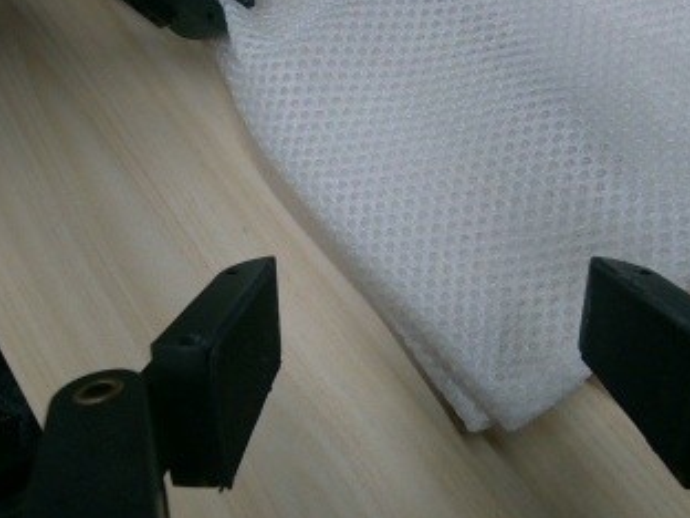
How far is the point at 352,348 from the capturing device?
0.491ft

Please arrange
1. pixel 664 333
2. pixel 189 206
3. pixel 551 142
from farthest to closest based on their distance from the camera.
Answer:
pixel 189 206, pixel 551 142, pixel 664 333

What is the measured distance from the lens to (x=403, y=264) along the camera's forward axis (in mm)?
149

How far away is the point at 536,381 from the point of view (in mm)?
130

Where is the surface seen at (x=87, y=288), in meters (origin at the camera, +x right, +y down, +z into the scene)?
(-0.091, 0.011, 0.179)

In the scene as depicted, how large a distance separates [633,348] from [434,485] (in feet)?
0.266

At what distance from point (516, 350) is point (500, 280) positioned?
21 mm

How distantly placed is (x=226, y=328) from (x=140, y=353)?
0.366ft

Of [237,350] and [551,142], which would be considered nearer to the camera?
[237,350]

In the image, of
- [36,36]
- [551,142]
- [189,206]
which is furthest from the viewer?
[36,36]

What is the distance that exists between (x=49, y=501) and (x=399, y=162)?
0.128m

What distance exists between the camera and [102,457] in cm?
5.5

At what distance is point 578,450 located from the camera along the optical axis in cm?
12.8

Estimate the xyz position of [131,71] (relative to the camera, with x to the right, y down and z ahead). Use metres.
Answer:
(-0.081, -0.072, 0.192)

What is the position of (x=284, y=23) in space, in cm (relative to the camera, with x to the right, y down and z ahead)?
(-2.1, -8.5, 17.5)

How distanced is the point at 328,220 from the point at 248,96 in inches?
2.14

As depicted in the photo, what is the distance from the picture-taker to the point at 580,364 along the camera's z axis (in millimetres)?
128

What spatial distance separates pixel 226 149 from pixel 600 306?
0.135m

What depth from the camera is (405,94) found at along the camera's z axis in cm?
15.9

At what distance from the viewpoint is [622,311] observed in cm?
8.0

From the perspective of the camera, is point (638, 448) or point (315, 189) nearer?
point (638, 448)

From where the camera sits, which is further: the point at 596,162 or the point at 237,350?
the point at 596,162

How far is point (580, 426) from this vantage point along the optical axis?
0.129m
